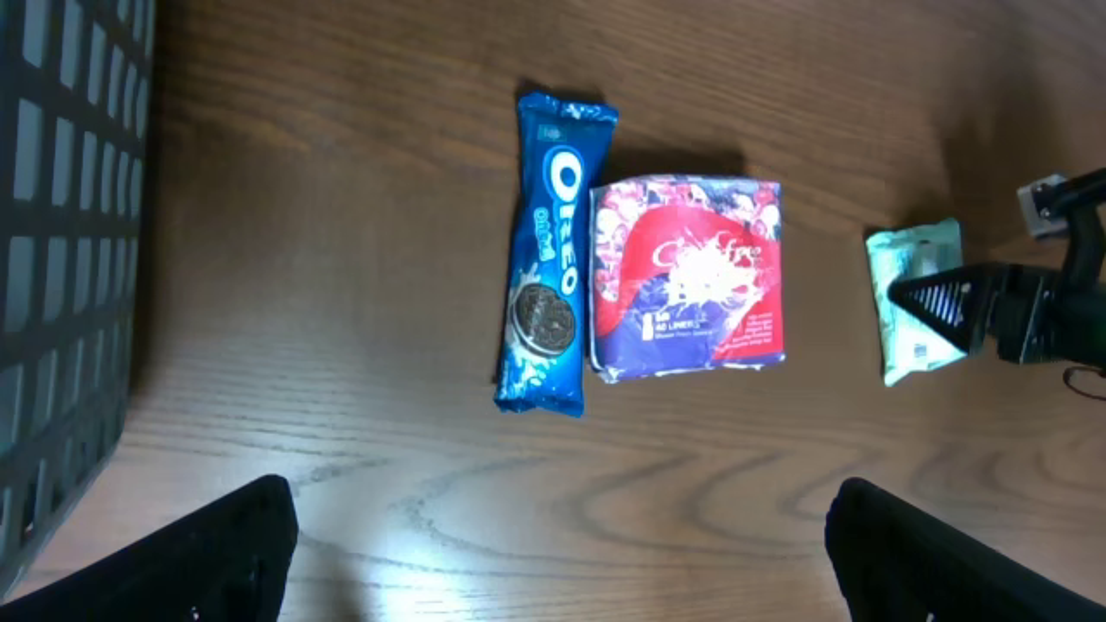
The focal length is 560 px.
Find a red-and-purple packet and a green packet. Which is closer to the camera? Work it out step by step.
Red-and-purple packet: at (685, 230), depth ≈ 33.7 cm
Green packet: at (911, 253), depth ≈ 45.2 cm
Comparison: 33.7 < 45.2
Closer to the camera: red-and-purple packet
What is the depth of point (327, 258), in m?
0.33
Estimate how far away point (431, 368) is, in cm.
35.2
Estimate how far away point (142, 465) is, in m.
0.30
